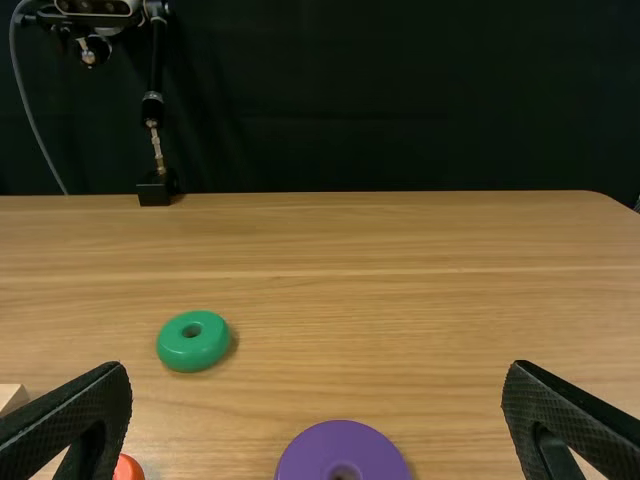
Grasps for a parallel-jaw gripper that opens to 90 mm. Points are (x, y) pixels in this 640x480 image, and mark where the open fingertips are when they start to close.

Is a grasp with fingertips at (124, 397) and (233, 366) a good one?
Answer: No

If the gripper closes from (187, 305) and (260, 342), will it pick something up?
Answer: No

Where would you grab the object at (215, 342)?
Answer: [[145, 360], [242, 333]]

